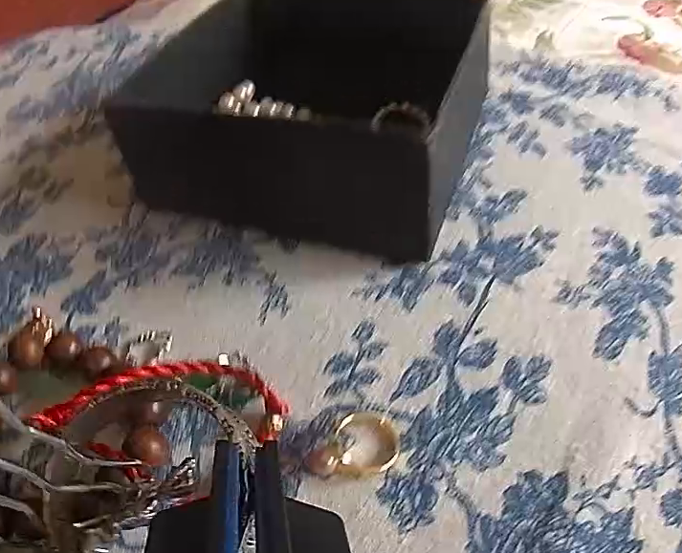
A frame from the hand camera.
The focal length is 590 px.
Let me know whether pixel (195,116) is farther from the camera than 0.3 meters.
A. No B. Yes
A.
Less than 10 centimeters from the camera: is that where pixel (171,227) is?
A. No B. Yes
A.
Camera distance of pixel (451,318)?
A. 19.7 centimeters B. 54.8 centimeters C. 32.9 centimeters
A.
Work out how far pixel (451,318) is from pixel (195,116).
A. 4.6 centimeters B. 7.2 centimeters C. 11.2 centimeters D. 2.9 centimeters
C.
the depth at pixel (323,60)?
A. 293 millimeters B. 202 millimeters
A.
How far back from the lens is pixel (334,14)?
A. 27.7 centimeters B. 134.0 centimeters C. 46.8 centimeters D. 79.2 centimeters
A.
